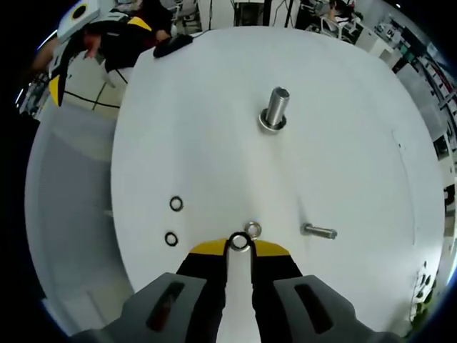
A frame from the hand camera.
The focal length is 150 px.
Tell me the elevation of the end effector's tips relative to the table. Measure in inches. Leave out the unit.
1.4
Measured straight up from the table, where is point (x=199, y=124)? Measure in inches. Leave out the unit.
0.0
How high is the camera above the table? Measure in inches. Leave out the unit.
6.8
